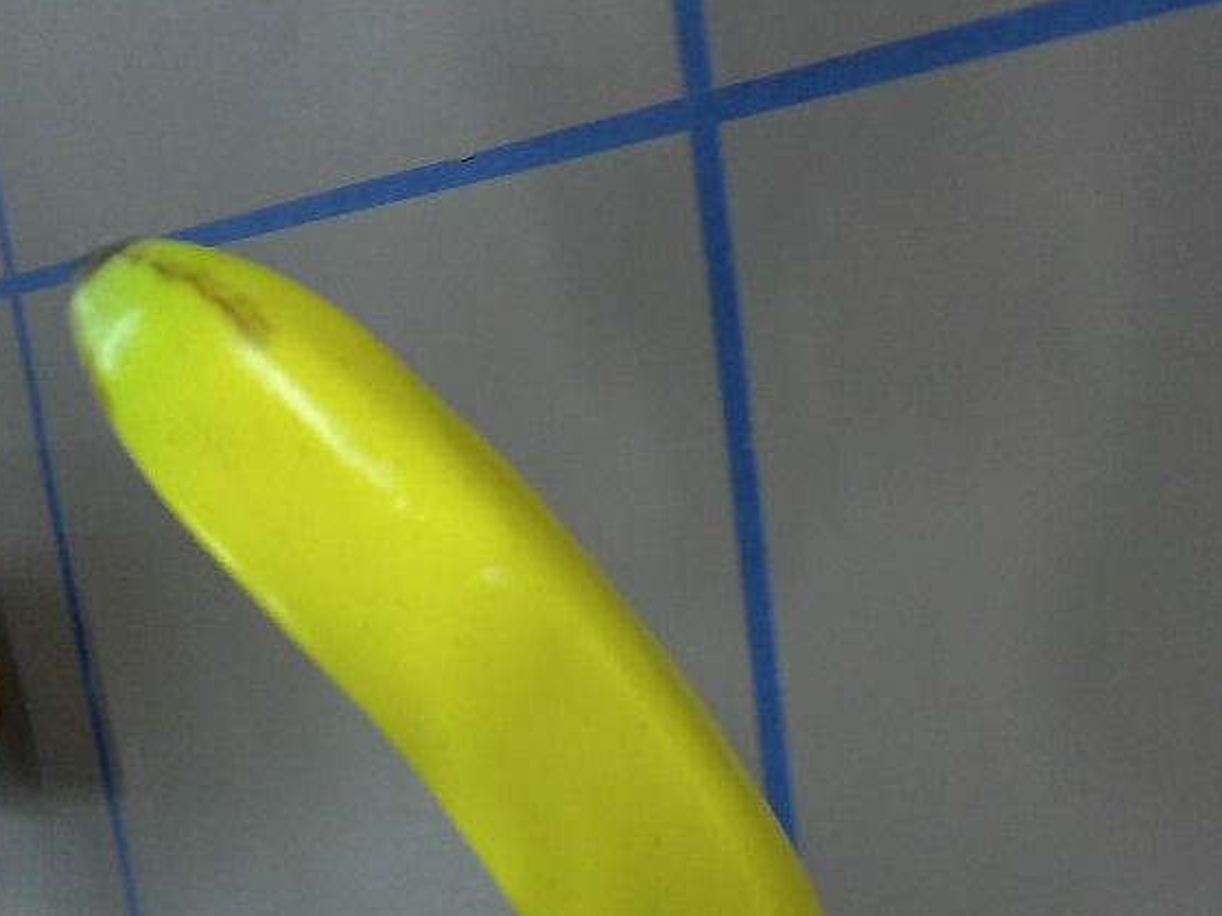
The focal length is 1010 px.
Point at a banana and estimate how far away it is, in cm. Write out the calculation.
Location: (359, 510)
Edge pixels: (373, 718), (582, 553)
Span in the image = sqrt((582 - 373)^2 + (718 - 553)^2) = 266 px
Actual span ≈ 3.6 cm
Distance = focal length * actual span / span in the image = 1010 * 3.6 / 266 = 13.7 cm
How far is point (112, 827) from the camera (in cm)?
60.5
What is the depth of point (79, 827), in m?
0.624
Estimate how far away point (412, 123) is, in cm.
39.2
